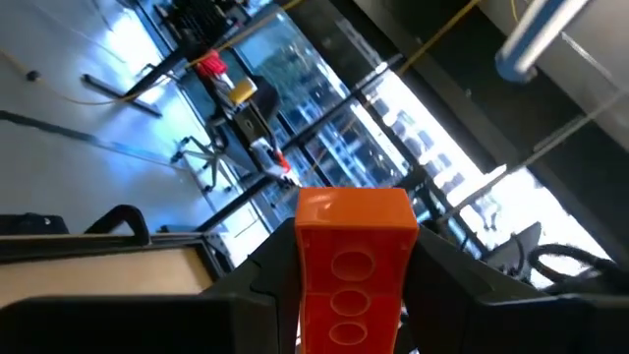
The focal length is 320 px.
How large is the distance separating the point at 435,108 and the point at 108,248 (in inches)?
132.72

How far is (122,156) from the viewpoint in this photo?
212.8 cm

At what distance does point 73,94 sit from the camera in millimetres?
2074

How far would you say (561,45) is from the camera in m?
2.746

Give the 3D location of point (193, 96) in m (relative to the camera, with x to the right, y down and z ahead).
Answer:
(-1.517, -1.015, 3.859)

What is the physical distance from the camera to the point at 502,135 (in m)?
3.102

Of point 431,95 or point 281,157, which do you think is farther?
point 431,95

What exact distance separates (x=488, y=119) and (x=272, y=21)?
2774 mm

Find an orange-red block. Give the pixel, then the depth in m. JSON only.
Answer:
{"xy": [352, 237], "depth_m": 0.082}

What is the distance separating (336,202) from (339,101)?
362.0 centimetres

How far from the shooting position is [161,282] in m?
0.506

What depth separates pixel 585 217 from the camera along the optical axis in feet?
9.430

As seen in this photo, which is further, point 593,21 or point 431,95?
point 431,95

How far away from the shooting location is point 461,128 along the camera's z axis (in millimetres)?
3246

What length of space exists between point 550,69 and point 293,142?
2.658 metres

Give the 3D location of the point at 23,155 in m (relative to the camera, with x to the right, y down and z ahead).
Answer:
(-1.375, -0.113, 1.467)

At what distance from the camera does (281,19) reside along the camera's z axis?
3920 mm

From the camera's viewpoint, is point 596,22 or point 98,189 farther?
point 596,22
